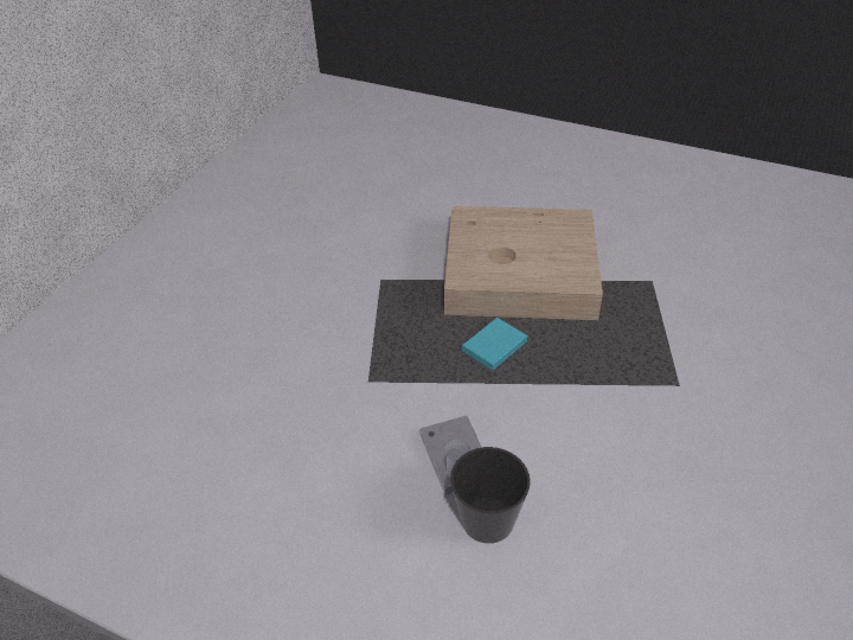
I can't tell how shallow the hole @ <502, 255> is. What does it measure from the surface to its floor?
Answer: 0.019 m.
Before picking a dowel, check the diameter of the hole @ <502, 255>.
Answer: 0.040 m.
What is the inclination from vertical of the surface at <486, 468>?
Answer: 10°.
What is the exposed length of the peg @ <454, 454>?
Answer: 0.035 m.
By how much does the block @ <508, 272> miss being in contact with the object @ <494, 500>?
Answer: 0.291 m.
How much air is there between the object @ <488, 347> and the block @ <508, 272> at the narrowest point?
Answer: 0.014 m.
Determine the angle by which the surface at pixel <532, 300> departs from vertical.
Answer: 0°.
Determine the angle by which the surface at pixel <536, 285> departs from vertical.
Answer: 90°.
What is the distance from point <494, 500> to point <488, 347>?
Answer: 0.234 m.
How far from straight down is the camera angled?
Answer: 46°.
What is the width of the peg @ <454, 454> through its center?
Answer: 0.017 m.
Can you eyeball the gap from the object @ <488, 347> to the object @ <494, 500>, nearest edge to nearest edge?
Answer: 0.192 m.
